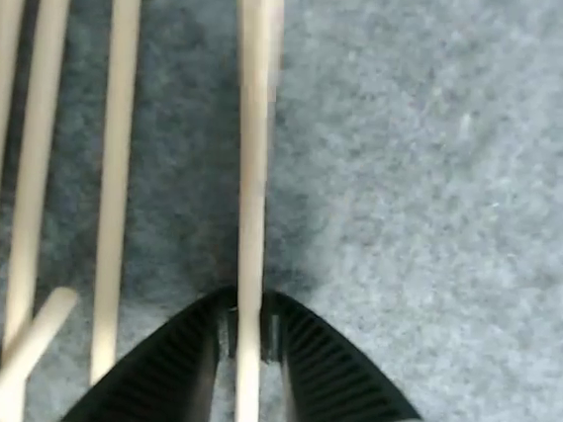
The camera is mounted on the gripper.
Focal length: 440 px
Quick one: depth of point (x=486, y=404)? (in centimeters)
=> about 12.6 cm
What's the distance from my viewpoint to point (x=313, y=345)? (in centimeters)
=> about 9.9 cm
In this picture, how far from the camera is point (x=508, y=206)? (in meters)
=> about 0.113 m
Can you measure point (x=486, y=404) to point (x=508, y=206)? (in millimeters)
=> about 57 mm
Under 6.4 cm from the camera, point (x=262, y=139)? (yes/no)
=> no
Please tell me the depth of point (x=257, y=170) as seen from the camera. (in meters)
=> about 0.106 m
